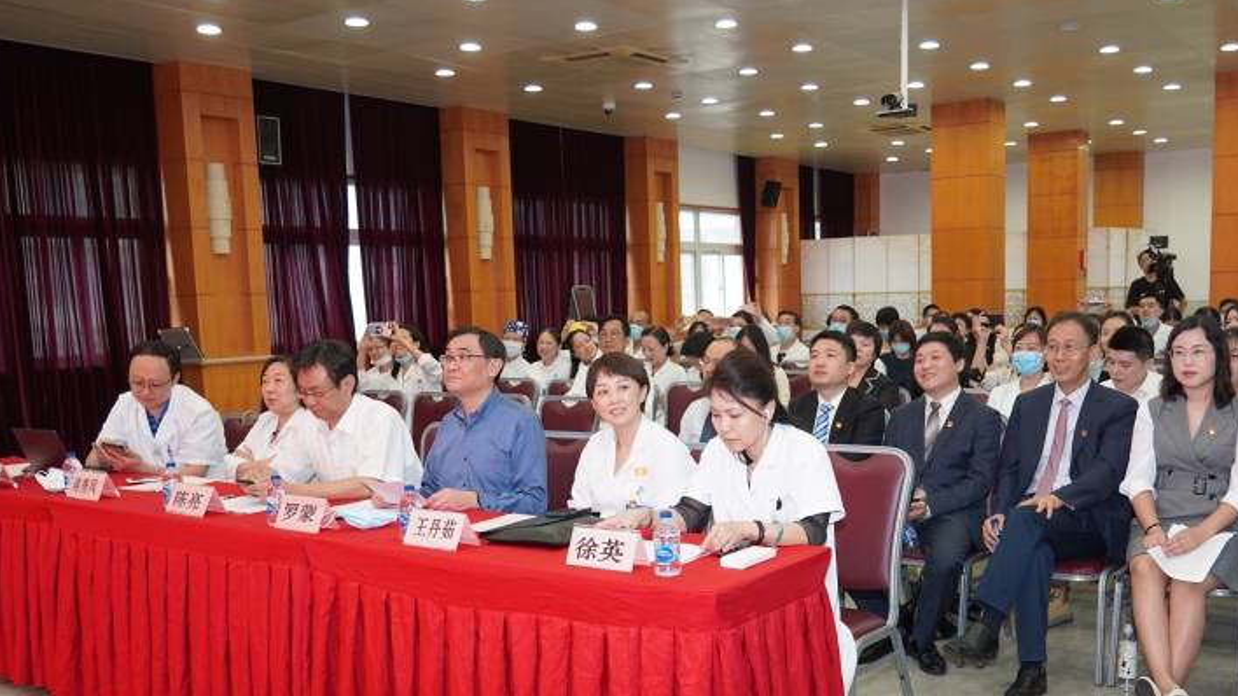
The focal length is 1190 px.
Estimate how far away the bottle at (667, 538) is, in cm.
303.2
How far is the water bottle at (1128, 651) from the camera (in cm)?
432.5
